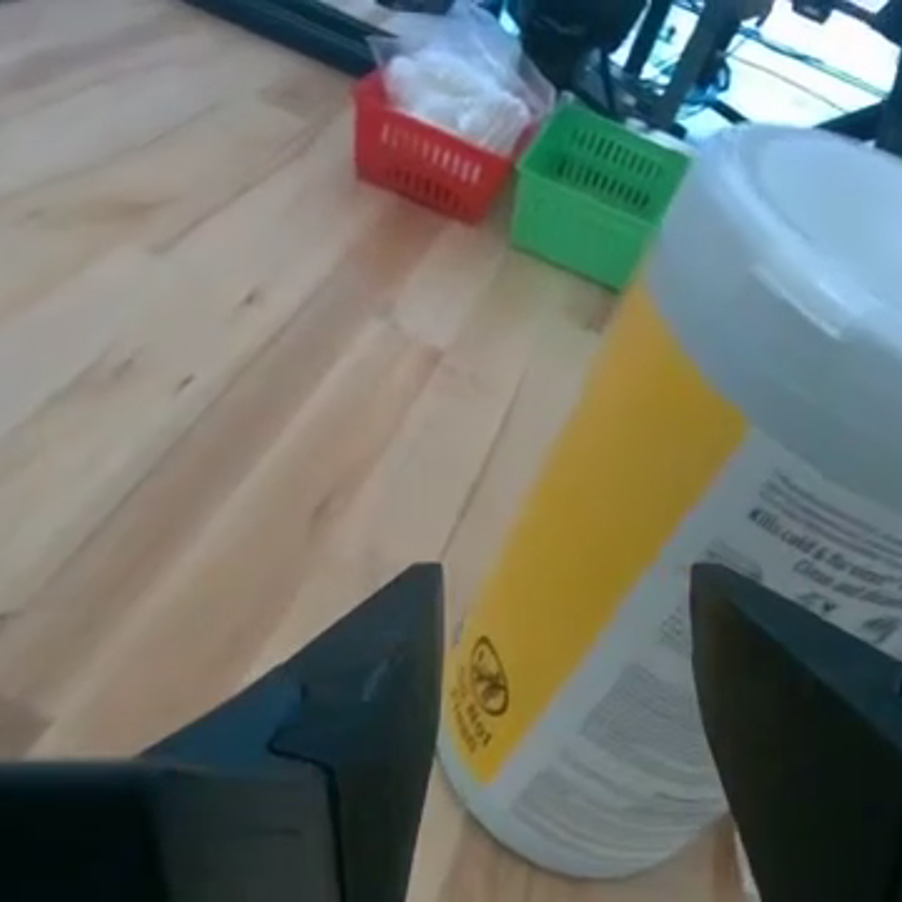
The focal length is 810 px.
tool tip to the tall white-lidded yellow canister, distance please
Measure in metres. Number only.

0.069

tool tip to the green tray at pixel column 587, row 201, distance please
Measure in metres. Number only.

0.437

